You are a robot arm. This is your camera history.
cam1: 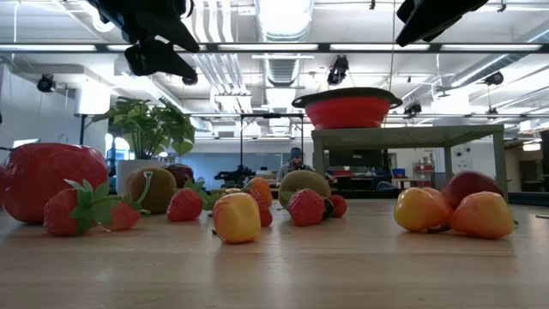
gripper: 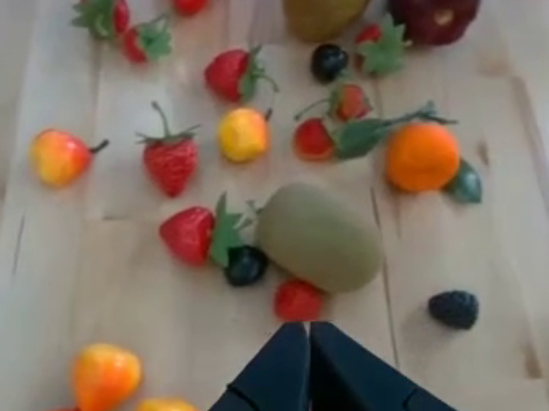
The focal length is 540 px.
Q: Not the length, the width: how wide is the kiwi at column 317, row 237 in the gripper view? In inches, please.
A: roughly 1.8 inches
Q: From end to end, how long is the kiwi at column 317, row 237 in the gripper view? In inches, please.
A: roughly 2.7 inches
